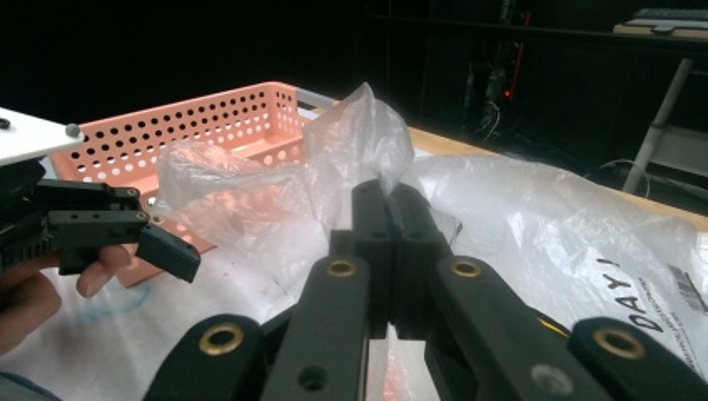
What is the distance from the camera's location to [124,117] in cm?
42.0

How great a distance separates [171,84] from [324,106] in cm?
81.8

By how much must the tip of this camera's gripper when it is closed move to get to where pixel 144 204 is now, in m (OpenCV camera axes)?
(-0.169, -0.003, 0.165)

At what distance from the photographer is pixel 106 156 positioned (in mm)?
427

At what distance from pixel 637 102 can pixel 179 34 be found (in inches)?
63.81

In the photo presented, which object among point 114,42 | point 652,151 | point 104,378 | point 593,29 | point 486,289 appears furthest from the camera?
point 593,29

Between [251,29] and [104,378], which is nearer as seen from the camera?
[104,378]

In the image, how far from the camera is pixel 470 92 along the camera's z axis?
5.704 ft

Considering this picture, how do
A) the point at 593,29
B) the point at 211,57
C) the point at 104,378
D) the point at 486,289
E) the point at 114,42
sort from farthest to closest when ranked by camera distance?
the point at 593,29 → the point at 211,57 → the point at 114,42 → the point at 104,378 → the point at 486,289

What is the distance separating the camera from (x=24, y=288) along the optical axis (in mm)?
214

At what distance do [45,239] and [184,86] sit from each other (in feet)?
3.397

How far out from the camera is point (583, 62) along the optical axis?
5.069 ft

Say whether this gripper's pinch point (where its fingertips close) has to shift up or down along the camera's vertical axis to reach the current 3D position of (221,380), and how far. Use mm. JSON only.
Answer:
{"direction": "down", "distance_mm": 18}

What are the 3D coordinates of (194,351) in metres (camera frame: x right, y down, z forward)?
(-0.023, 0.022, 0.053)

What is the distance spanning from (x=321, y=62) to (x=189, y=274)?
1390mm

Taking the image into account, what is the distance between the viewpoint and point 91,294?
0.216 meters

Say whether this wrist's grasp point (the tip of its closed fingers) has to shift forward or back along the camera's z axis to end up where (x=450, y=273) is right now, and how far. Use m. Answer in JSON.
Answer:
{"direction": "back", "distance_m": 0.042}

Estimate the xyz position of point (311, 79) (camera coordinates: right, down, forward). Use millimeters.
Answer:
(-171, -492, 1478)

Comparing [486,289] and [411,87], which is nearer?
[486,289]

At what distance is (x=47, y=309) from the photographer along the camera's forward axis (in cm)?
21.9

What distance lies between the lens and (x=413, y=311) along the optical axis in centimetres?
8.2

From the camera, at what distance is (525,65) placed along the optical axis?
1.833 meters

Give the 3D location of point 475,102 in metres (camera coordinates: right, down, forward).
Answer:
(0.612, -0.490, 1.823)

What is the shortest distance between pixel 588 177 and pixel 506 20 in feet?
2.804

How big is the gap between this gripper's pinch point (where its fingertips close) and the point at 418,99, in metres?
1.509

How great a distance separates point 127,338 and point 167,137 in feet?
0.920

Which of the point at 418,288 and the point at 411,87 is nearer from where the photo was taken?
the point at 418,288
